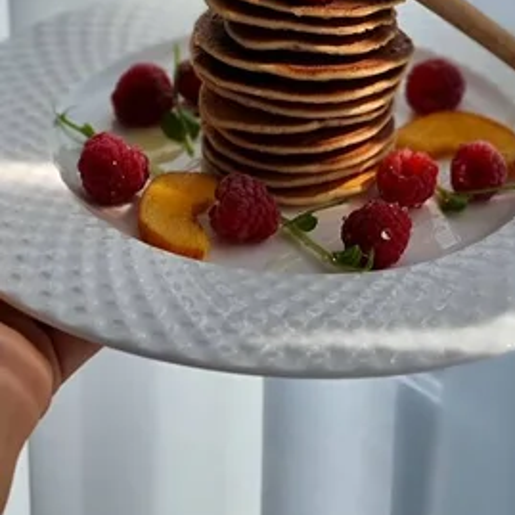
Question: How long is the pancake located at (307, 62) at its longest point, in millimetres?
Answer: 71 mm

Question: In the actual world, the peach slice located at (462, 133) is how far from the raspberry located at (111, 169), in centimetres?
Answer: 13.1 cm

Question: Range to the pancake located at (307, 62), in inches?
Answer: 32.4 in

